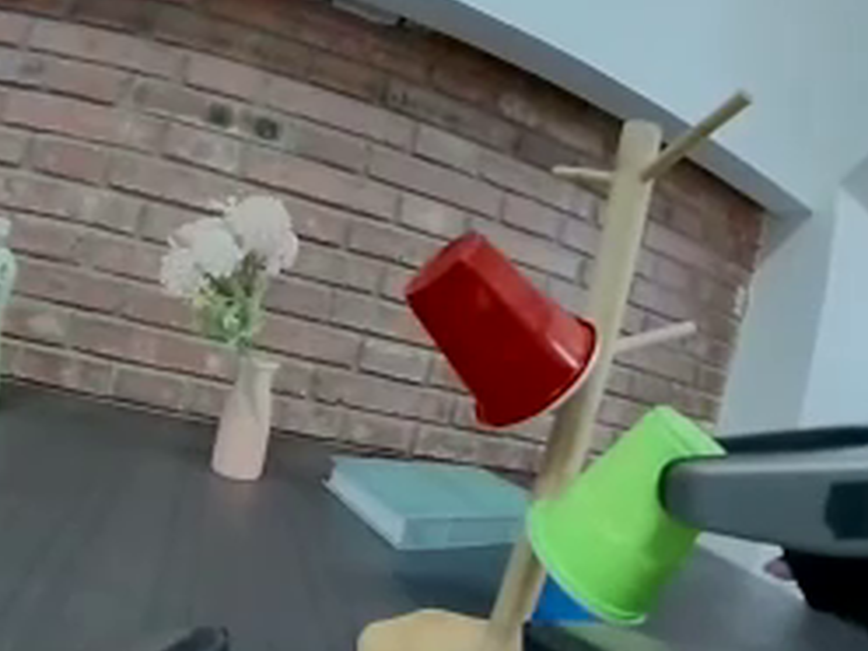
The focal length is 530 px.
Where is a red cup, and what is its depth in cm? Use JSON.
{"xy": [516, 344], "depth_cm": 22.7}
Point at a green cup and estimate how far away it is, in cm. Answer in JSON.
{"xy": [600, 537], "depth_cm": 19.4}
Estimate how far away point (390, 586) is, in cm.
40.3
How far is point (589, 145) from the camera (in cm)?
88.5
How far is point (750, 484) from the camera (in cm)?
15.4
